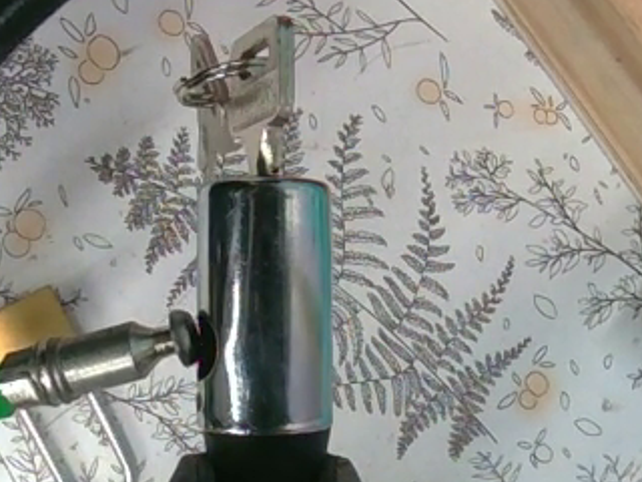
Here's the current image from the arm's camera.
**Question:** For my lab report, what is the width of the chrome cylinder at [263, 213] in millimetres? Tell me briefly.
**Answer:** The chrome cylinder at [263, 213]: about 20 mm.

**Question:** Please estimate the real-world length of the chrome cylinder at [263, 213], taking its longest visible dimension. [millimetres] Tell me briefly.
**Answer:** Somewhere around 38 mm.

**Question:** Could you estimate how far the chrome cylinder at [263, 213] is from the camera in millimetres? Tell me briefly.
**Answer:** Maybe 130 mm.

